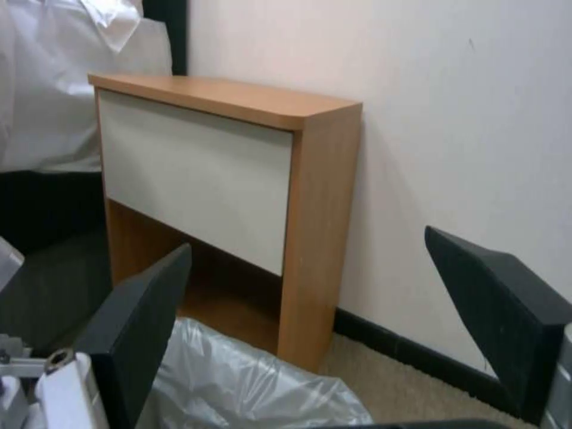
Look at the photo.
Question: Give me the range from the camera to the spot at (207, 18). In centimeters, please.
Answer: 73.9 cm.

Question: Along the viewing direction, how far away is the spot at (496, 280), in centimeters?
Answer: 8.4 cm.

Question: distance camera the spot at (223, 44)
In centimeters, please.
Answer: 73.6 cm.

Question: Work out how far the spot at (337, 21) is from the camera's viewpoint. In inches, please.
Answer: 23.9 in.

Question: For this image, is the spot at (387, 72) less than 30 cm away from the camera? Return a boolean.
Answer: False

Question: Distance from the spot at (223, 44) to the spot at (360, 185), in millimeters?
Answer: 436 mm.

